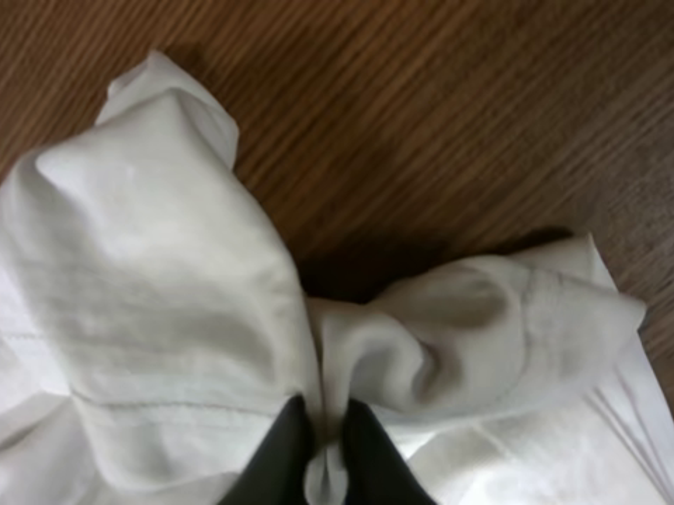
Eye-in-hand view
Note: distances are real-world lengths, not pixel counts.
**What's the distance between the spot at (190, 219) and the spot at (563, 418)? Answer in a sentence.**
The segment joining the spot at (190, 219) and the spot at (563, 418) has a length of 0.107 m.

**What's the distance between the spot at (340, 209) and the spot at (643, 314)? Answer in a sentence.**
The segment joining the spot at (340, 209) and the spot at (643, 314) has a length of 0.082 m.

**What's the distance between the spot at (223, 345) and the spot at (362, 342)? Answer in a sentence.**
The segment joining the spot at (223, 345) and the spot at (362, 342) has a length of 0.036 m.

**does the spot at (223, 345) exceed 0.058 m in distance from the camera
Write 1 for yes and 0 for no.**
1

**What depth does the camera see the spot at (362, 342) at? Answer in a sentence.**
Along the camera's viewing axis, the spot at (362, 342) is 0.102 m out.

**Could you estimate how far the spot at (190, 219) is from the camera? Answer in a sentence.**
Looking through the camera, the spot at (190, 219) is about 0.109 m away.

**What is the distance between the camera and the spot at (563, 418)? Tell me briefly.**
The spot at (563, 418) sits 0.117 m from the camera.

